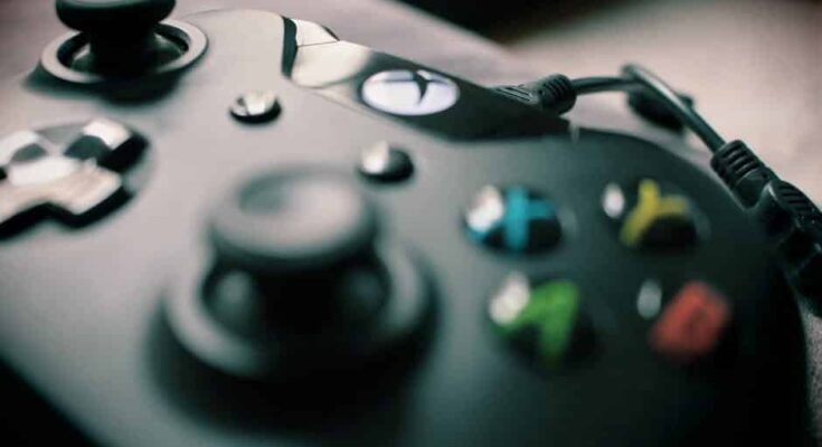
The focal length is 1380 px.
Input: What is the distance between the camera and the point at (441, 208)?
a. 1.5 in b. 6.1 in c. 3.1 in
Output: b
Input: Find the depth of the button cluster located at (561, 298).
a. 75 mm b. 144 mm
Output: b
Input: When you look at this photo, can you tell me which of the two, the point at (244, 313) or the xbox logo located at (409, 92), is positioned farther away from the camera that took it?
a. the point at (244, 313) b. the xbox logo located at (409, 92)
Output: b
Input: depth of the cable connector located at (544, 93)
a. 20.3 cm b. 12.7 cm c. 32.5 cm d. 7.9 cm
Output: a
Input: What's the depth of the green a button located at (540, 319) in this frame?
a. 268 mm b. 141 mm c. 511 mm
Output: b
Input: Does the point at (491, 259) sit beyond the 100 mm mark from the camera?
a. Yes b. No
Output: a
